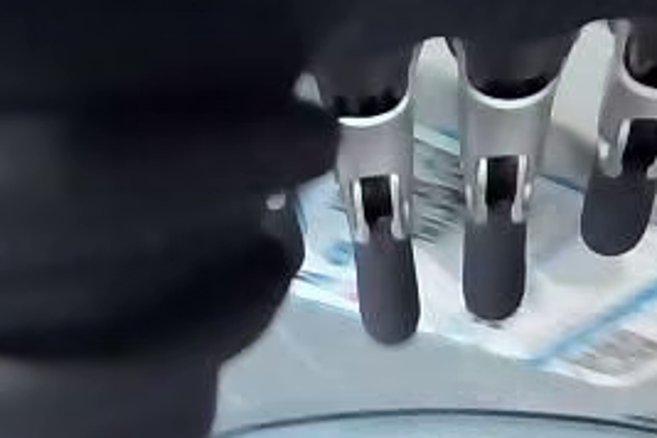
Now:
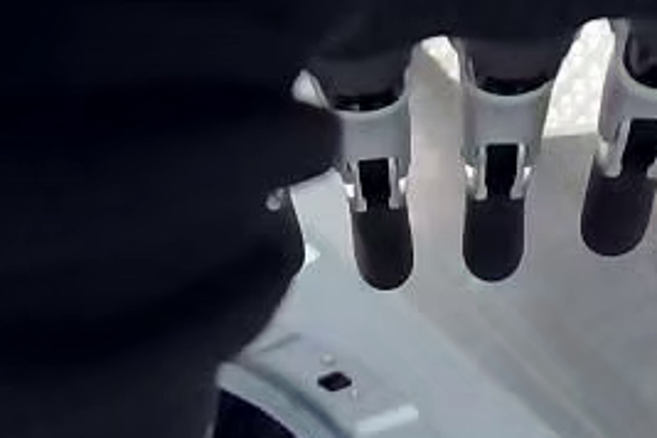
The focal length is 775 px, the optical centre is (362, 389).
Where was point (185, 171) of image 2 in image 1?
on the gripper
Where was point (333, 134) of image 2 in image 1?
on the gripper
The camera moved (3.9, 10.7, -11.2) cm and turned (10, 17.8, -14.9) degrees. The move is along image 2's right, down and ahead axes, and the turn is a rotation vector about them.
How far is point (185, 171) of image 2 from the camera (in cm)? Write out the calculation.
Same point in image 1: it moves with the camera, so can't triangulate
Depth ≈ 5.4 cm
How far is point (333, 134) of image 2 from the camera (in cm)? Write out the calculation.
Same point in image 1: it moves with the camera, so can't triangulate
Depth ≈ 6.9 cm
